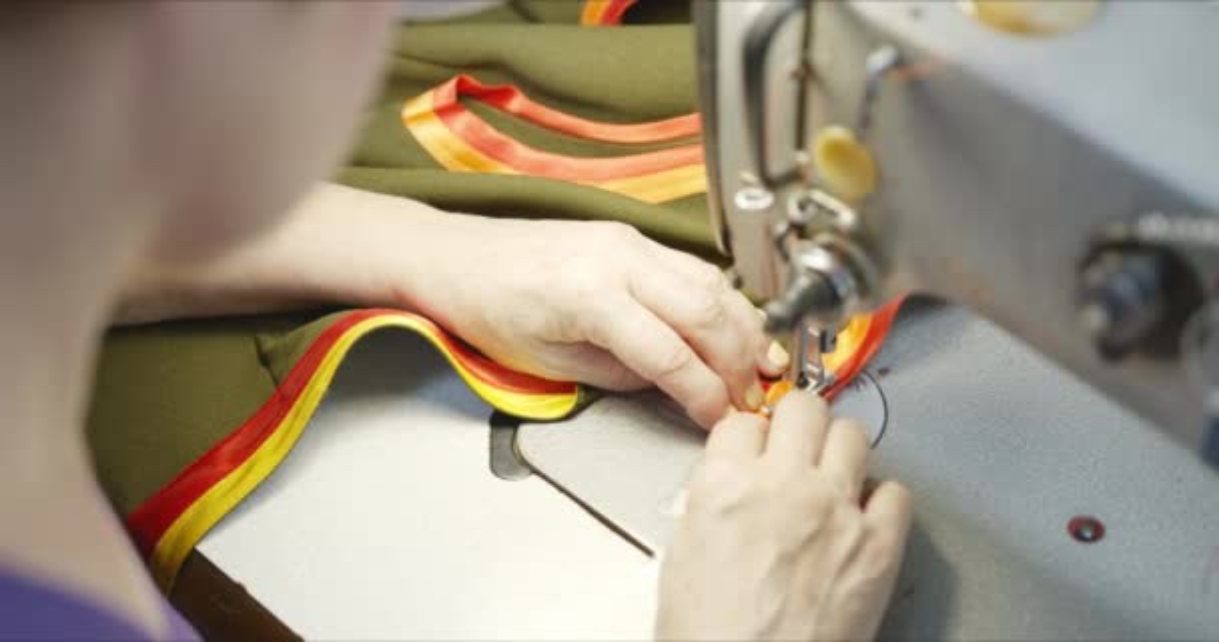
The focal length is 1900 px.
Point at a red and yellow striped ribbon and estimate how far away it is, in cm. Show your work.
Position in the image: (287, 426)
Edges: (127, 518), (576, 386)
Size in pixels = sqrt((576 - 127)^2 + (518 - 386)^2) = 468 px
Physical size: about 20.0 cm
Depth = focal length * physical size / size in pixels = 1900 * 20.0 / 468 = 81.2 cm
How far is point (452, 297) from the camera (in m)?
0.827
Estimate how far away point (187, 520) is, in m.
0.793
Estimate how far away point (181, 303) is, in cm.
87.1
